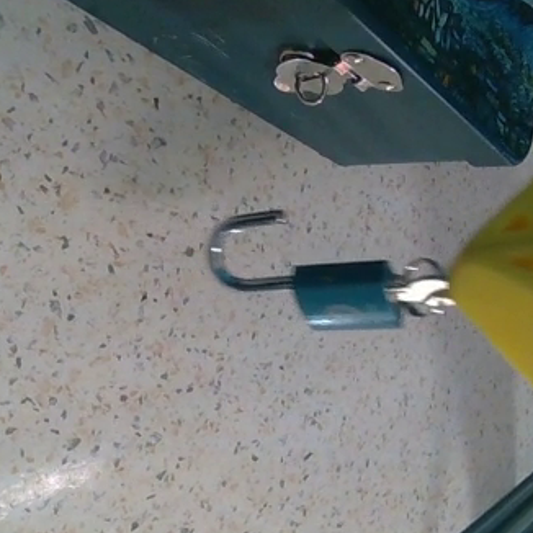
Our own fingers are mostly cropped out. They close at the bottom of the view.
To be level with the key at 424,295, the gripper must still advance 7.0 cm.
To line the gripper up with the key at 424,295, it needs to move 3.8 cm right.
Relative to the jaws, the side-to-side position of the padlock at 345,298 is 1.9 cm right.
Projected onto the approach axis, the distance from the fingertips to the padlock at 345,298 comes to 7.3 cm.
